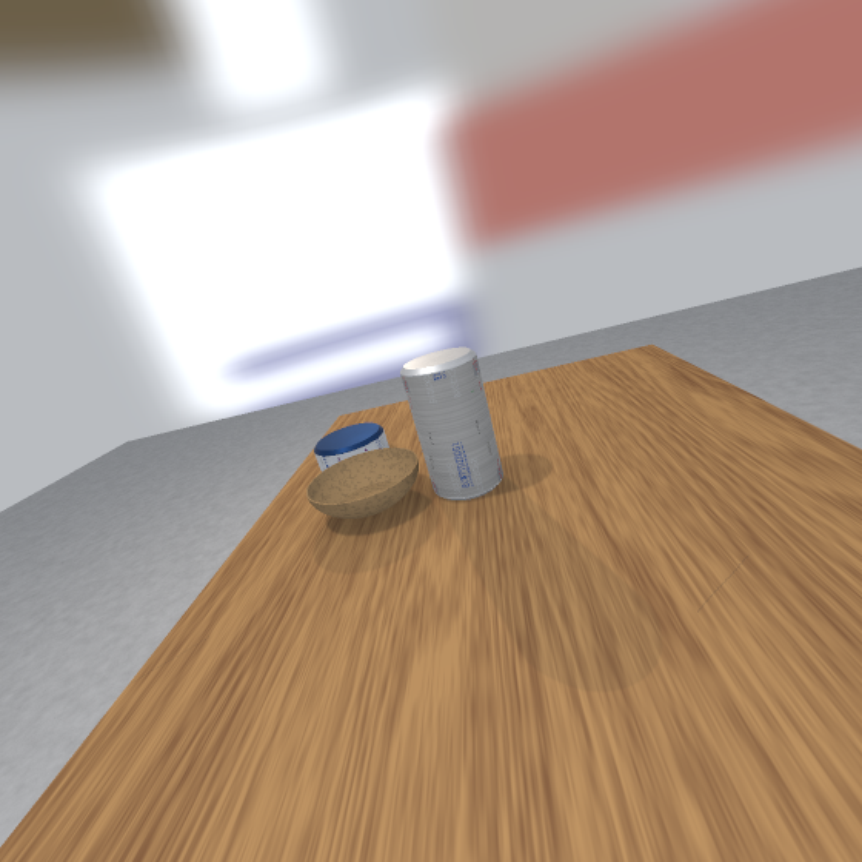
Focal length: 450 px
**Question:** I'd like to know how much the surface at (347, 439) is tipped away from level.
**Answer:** 1 deg

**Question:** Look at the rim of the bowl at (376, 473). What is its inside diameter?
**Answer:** 10 centimetres

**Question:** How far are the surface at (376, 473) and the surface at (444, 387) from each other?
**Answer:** 15 centimetres

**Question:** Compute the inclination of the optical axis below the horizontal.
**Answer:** 20 deg

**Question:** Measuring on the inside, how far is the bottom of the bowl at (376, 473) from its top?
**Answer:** 3 centimetres

